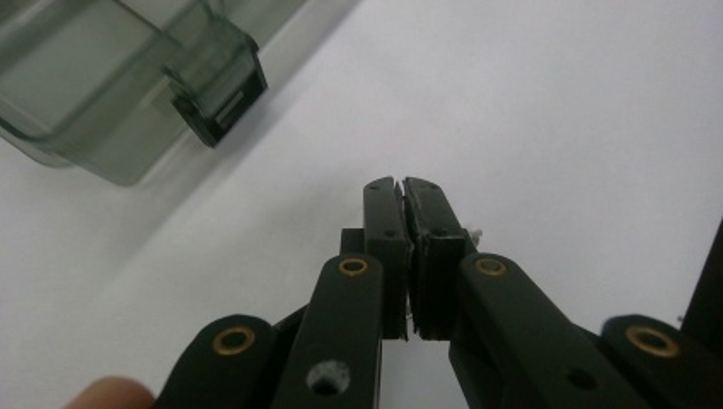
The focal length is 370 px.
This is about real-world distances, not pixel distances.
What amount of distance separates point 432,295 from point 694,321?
0.409 ft

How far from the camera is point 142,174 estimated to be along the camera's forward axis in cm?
11.0

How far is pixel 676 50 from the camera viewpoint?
0.163 metres

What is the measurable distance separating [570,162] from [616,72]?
50mm

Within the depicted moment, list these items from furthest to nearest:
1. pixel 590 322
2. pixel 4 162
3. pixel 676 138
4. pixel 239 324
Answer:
pixel 676 138, pixel 590 322, pixel 4 162, pixel 239 324

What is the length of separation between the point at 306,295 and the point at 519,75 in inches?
4.60

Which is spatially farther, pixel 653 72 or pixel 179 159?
pixel 653 72

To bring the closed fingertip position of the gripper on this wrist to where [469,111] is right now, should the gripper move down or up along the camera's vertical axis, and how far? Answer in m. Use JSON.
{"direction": "up", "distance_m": 0.042}

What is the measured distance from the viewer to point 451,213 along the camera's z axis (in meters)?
0.086

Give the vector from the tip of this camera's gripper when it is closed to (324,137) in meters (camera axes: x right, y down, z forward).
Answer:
(-0.022, -0.031, 0.014)

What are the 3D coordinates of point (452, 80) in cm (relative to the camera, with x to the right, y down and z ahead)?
(3.5, -4.7, 14.1)

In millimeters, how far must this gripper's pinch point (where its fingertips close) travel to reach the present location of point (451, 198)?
29

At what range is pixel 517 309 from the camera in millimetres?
62

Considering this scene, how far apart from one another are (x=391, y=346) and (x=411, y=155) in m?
0.064

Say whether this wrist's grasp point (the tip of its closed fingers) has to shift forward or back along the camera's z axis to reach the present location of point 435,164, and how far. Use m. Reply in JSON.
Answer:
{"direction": "forward", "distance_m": 0.019}

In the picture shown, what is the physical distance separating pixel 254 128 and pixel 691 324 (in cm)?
17.3

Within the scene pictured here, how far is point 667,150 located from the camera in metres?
0.151

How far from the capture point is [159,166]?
0.115 m

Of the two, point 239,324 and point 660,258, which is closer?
point 239,324

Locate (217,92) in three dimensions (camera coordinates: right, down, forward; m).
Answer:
(-0.038, -0.029, 0.097)

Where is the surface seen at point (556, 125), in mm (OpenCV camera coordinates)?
(77, -31, 145)

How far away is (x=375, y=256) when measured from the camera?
79 mm

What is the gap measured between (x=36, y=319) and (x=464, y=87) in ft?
0.509

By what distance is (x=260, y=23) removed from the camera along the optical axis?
13.0 cm

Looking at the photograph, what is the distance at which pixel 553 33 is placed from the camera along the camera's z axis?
0.154 metres

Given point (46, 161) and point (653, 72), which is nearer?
point (46, 161)

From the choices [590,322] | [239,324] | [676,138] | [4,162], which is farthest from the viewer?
[676,138]
